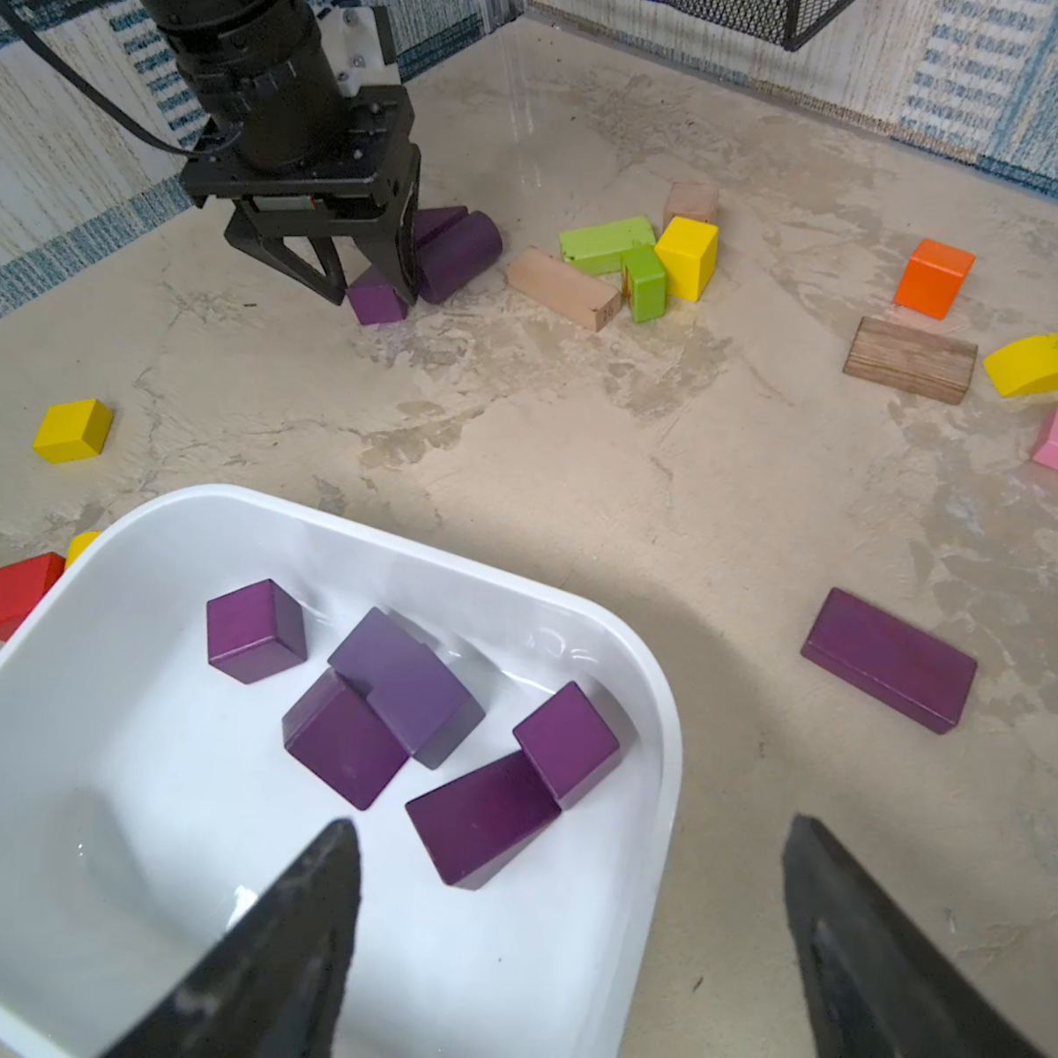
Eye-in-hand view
Operator: Before I do anything, I need to know how wide the purple brick at (868, 648) is.
(A) 4.4 inches (B) 2.4 inches (C) 0.7 inches (D) 1.2 inches
Robot: D
Operator: Compute the depth of the green block at (645, 273) in camera coordinates.
(A) 1.9 inches (B) 7.1 inches (C) 3.7 inches (D) 13.6 inches
Robot: D
Operator: Distance of the purple brick at (868, 648) from the lens?
(A) 48.1 inches (B) 16.4 inches (C) 9.5 inches (D) 28.1 inches
Robot: C
